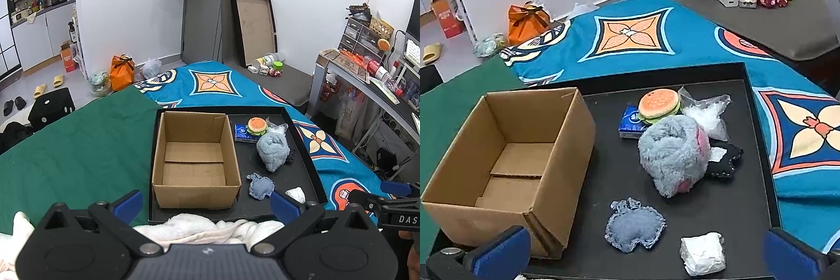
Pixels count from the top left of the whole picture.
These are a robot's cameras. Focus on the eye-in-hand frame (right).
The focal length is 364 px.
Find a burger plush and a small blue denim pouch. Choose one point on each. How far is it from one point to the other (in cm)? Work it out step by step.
Burger plush: at (658, 106), depth ≈ 46.9 cm
Small blue denim pouch: at (635, 226), depth ≈ 39.1 cm
Difference in the image plane ≈ 14.1 cm
Depth difference = 46.9 - 39.1 = 7.8 cm
Total distance = √(difference in the image plane² + depth difference²) = √(14.1² + 7.8²) = 16.1 cm
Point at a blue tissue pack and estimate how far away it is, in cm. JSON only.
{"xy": [632, 123], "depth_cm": 50.1}
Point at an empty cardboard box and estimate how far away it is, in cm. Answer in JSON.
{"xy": [518, 161], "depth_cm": 49.9}
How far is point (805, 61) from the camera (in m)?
0.63
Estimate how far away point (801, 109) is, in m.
0.50
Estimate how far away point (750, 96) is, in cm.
51.0
